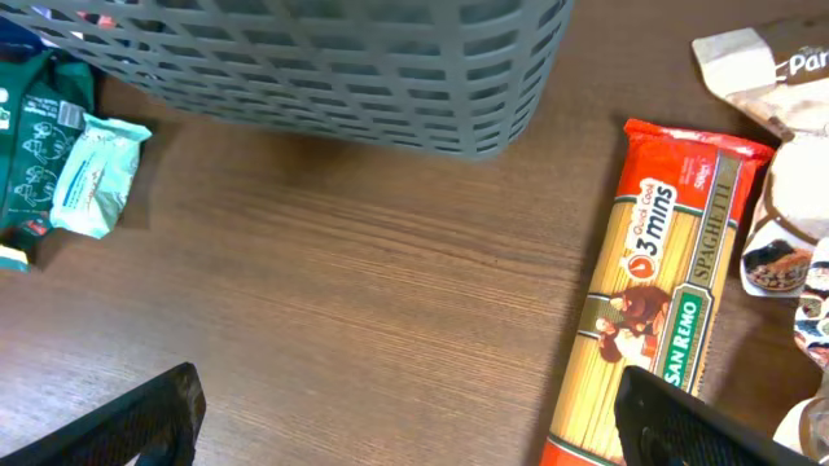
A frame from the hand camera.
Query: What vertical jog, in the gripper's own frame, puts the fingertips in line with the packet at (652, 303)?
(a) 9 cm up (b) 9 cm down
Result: (b)
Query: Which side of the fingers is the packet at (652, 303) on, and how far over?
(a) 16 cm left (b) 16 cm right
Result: (b)
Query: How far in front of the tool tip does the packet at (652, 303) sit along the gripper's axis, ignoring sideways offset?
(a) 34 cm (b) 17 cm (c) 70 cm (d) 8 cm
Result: (b)
